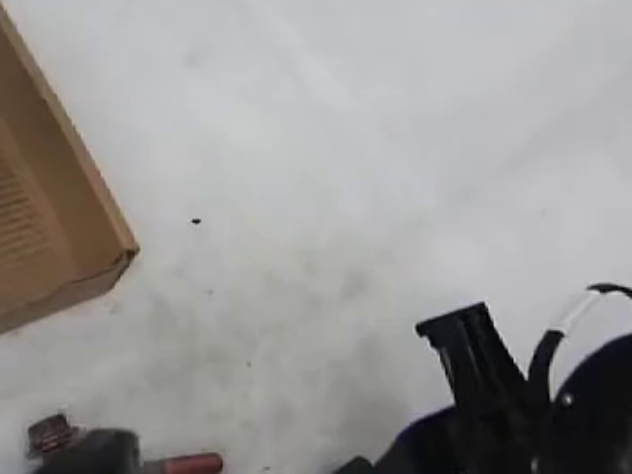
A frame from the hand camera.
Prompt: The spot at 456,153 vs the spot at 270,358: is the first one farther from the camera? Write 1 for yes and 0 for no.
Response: 1

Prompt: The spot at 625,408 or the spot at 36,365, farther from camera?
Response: spot at 36,365

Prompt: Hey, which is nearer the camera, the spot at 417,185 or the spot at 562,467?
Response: spot at 562,467

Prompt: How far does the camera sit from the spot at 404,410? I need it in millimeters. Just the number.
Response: 428

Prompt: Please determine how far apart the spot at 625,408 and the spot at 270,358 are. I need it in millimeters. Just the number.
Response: 215

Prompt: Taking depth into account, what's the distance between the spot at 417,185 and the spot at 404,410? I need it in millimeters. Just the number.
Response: 131

